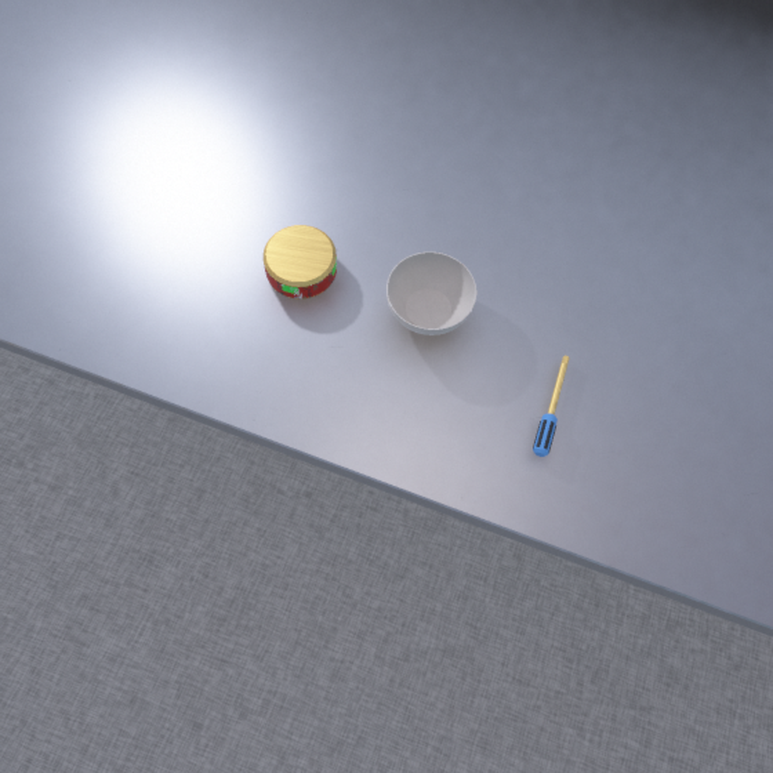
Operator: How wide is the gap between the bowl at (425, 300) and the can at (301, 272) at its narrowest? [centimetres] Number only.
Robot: 6.7
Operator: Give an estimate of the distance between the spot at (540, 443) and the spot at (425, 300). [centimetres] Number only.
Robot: 21.8
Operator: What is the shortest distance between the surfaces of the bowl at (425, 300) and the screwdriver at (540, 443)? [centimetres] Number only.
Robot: 11.7
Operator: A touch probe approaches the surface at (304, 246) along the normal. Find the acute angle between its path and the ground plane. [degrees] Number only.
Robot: 90
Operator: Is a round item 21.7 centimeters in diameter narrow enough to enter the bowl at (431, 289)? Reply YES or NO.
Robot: NO.
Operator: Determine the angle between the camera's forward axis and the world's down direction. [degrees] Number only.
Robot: 24
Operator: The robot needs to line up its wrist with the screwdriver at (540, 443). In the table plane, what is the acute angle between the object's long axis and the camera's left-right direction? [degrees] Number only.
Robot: 71
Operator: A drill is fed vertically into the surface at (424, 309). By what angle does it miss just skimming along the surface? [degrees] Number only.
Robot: 90
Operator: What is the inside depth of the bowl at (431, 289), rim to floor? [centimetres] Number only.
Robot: 4.2
